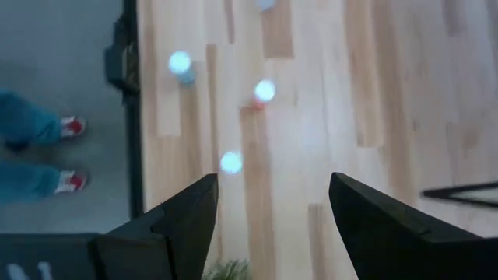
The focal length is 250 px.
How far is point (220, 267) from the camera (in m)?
0.356
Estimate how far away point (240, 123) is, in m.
0.374
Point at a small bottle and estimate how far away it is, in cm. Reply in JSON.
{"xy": [180, 61], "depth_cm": 31.3}
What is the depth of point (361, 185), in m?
0.093
